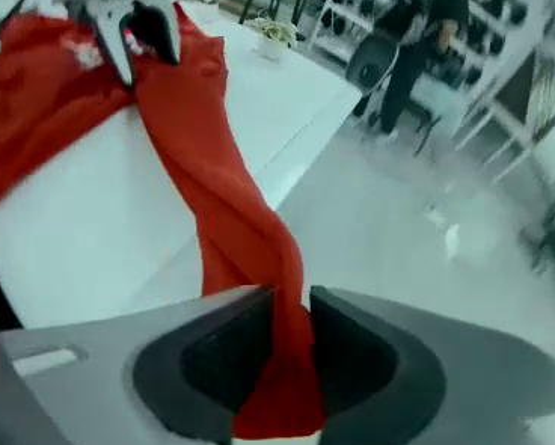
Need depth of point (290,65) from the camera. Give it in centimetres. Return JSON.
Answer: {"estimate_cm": 39.5}
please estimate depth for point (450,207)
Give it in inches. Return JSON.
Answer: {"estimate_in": 69.3}
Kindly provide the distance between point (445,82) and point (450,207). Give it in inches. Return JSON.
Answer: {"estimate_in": 44.5}
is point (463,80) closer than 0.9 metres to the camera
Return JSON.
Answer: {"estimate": false}
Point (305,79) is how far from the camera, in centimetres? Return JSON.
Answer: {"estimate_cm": 38.2}
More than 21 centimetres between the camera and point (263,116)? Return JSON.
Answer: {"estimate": true}
